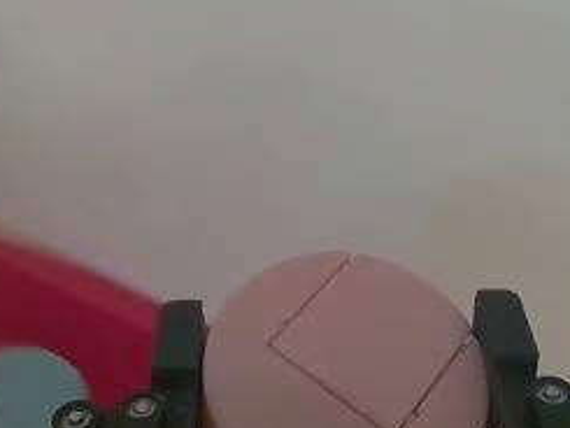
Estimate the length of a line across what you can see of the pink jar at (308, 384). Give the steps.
Actual size ~ 4.9 cm
Opposite edges: (205, 384), (485, 384)
Size in the image = 485 - 205 = 280 px
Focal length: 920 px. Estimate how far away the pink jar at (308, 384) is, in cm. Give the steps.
Distance = focal length * actual size / size in the image = 920 * 4.9 / 280 = 16.1 cm
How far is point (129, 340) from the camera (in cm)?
37.1
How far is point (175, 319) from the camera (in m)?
0.168
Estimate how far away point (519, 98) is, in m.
0.278
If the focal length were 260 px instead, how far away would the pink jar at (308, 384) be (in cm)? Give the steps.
Distance = focal length * actual size / size in the image = 260 * 4.9 / 280 = 4.5 cm
